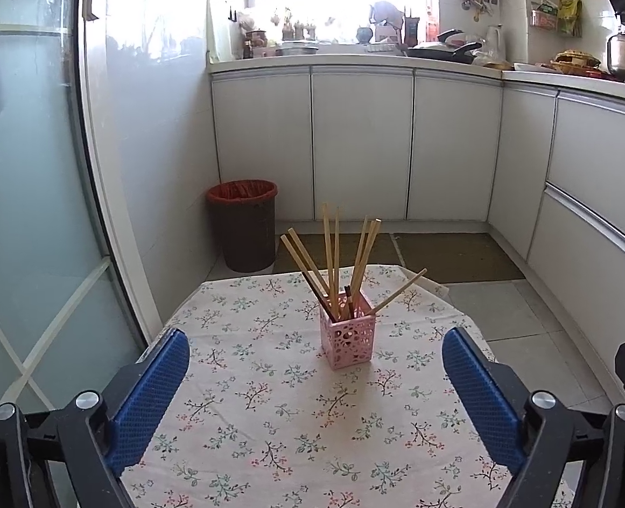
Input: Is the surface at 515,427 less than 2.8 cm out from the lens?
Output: No.
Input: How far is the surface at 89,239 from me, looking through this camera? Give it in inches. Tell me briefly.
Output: Measured from the camera, the surface at 89,239 is 17.0 in away.
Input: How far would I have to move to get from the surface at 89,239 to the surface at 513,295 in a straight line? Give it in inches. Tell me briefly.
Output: Between the surface at 89,239 and the surface at 513,295, the distance is 49.5 in.
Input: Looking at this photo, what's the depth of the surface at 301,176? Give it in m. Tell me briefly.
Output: The depth of the surface at 301,176 is 1.350 m.
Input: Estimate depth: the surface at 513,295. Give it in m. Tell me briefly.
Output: The camera is separated from the surface at 513,295 by 1.052 m.
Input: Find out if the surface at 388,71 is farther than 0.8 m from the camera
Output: Yes.
